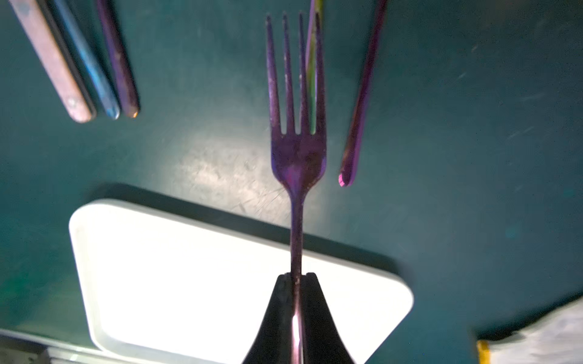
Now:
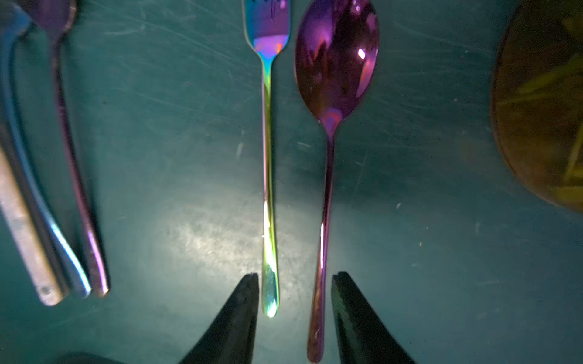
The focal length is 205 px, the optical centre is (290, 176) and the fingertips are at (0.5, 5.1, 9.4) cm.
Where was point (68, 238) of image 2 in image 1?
[89, 47]
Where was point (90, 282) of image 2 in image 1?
[119, 101]
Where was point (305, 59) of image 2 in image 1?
out of view
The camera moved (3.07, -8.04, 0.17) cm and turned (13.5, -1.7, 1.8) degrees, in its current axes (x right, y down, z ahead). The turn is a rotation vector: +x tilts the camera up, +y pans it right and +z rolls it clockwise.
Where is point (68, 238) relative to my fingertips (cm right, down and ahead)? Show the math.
Match in image 1: (89, 47)
Lens distortion: small
With the camera's turn undone = (89, 47) rotated by (-13.5, 1.7, -1.8) degrees = (117, 114)
Disparity in y = 114 - 238 = -124 px
Pixels from centre = 114 - 176 = -62 px
Depth = (focal length * move down - pixels from centre * move ahead) / disparity = (205 * (-8.04) - (-62) * 0.17) / (-124) = (-1648.2 - (-10.54)) / (-124) = -1637.66 / (-124) = 13.2 cm
Right of the camera ≈ -14.3 cm
Down from the camera ≈ 3.8 cm
From the fingertips = (right, down, depth) - fingertips = (-14.3, 3.8, 13.2) - (0.5, 5.1, 9.4) = (-14.8, -1.3, 3.8) cm
Would closing now pinch that exact spot? no
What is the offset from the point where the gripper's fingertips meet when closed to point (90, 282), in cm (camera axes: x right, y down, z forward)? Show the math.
Match in image 1: (119, 101)
Lens distortion: small, but non-square pixels can throw off triangulation
Estimated depth ≈ 14.3 cm
Right of the camera ≈ -14.0 cm
Down from the camera ≈ 6.9 cm
From the fingertips = (right, down, depth) - fingertips = (-14.0, 6.9, 14.3) - (0.5, 5.1, 9.4) = (-14.5, 1.8, 4.9) cm
Would closing now pinch that exact spot? no
